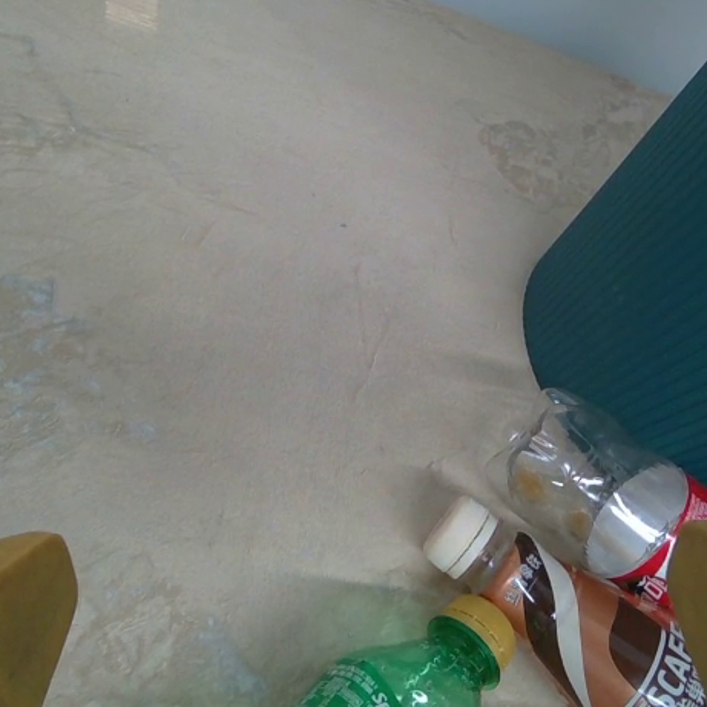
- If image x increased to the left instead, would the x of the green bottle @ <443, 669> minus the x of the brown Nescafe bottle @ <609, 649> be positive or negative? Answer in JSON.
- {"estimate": "positive"}
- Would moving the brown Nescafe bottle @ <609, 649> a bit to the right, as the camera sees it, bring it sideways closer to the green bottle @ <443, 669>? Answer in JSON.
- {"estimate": "no"}
